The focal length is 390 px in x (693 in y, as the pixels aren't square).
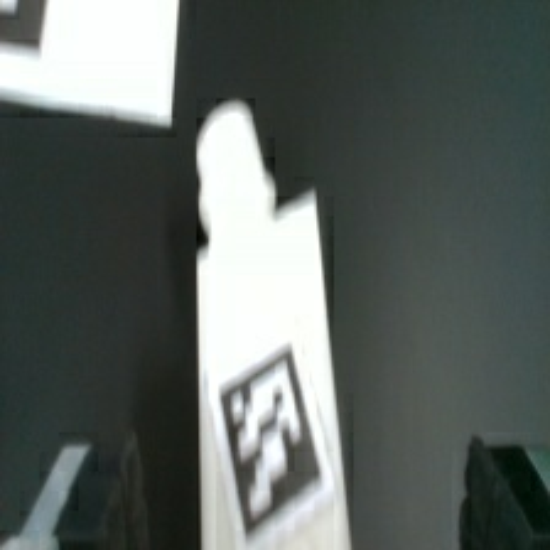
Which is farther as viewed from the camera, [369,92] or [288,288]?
[369,92]

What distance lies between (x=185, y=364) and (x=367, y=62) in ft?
0.356

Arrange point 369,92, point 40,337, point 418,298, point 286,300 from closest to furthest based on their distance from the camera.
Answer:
point 286,300 < point 40,337 < point 418,298 < point 369,92

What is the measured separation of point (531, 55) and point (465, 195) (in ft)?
0.224

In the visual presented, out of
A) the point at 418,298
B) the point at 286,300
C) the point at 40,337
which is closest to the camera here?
the point at 286,300

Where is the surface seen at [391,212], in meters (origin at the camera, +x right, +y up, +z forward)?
(0.046, 0.013, 0.157)

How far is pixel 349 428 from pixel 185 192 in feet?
0.251

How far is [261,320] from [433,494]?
0.074m

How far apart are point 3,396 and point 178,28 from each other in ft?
0.324

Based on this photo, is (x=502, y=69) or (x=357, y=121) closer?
(x=357, y=121)

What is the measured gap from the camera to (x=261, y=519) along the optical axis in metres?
0.088

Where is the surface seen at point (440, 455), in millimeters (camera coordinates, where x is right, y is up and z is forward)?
(56, -36, 136)

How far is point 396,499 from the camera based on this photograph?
13.0 centimetres

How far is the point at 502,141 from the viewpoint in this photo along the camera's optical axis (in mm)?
176

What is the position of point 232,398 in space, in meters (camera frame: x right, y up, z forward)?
(-0.011, -0.017, 0.094)

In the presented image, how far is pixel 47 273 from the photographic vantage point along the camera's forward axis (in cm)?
13.0

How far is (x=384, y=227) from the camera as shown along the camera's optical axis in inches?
6.09

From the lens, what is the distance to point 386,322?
0.145m

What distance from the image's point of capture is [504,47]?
0.623 feet

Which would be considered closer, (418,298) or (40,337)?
(40,337)

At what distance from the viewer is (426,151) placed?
0.167 m

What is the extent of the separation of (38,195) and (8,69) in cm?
3.4

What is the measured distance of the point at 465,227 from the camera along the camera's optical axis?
161mm
